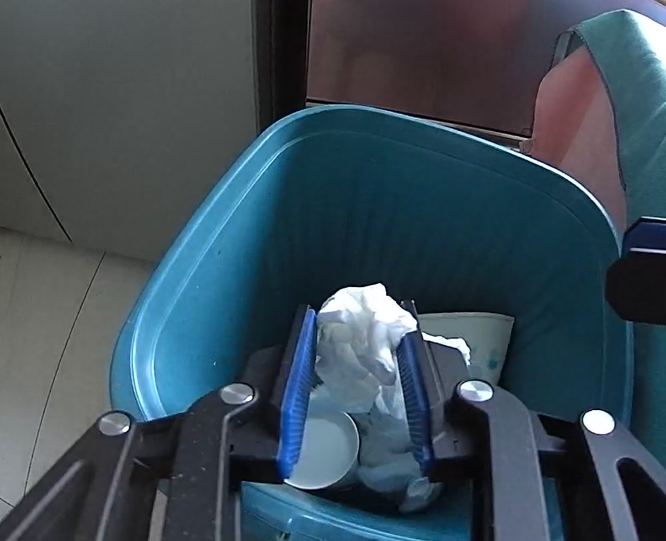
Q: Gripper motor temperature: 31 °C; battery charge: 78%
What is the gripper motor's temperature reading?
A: The gripper motor's temperature reads 31 °C.
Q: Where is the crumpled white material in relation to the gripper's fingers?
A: It is between the two blue-padded fingers of the gripper.
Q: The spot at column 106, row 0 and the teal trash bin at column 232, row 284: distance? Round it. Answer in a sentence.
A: The actual distance between the spot at column 106, row 0 and the teal trash bin at column 232, row 284 is close to 17 in.
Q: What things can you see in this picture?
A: Gripper, teal bin, crumpled white tissue, cups, tiled floor
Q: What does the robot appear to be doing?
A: Handling crumpled white trash at a bin
